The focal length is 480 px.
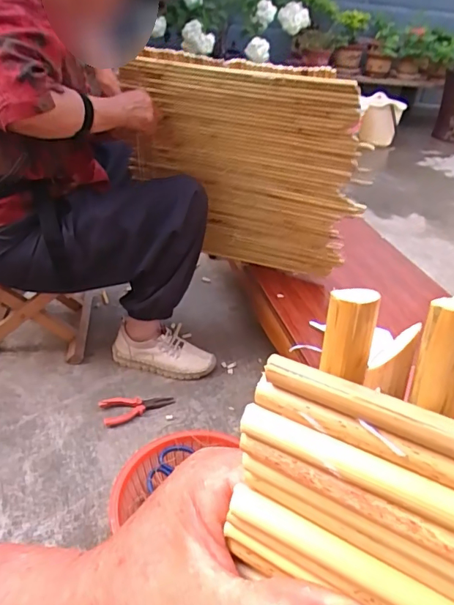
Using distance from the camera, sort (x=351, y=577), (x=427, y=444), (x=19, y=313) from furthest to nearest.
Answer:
(x=19, y=313), (x=351, y=577), (x=427, y=444)

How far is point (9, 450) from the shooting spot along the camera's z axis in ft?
2.961

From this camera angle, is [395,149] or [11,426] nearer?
[11,426]

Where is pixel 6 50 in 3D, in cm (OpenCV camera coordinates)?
(-31.8, -36.4, 68.7)

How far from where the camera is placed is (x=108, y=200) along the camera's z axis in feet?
3.063

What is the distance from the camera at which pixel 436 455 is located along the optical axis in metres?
0.107

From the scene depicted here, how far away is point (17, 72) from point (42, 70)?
36 mm

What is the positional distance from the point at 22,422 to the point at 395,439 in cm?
99.3

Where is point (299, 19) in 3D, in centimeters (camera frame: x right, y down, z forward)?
(37.9, -147.3, 248.0)

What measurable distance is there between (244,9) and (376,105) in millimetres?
868

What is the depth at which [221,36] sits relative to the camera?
2.430 m

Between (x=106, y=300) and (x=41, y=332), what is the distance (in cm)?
21.4

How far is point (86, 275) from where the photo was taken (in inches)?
37.83

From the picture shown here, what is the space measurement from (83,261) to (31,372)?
312 mm

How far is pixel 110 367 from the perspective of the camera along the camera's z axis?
3.621 feet

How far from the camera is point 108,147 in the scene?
1078mm

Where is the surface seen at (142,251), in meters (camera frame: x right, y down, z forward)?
(-0.169, -0.102, 0.952)

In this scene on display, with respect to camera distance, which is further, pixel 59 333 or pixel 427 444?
pixel 59 333

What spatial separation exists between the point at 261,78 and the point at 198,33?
1.838 meters

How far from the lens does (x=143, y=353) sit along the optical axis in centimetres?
108.0

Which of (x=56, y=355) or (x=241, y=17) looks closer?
(x=56, y=355)

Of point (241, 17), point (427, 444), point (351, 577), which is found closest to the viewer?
point (427, 444)

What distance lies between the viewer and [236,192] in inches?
39.79
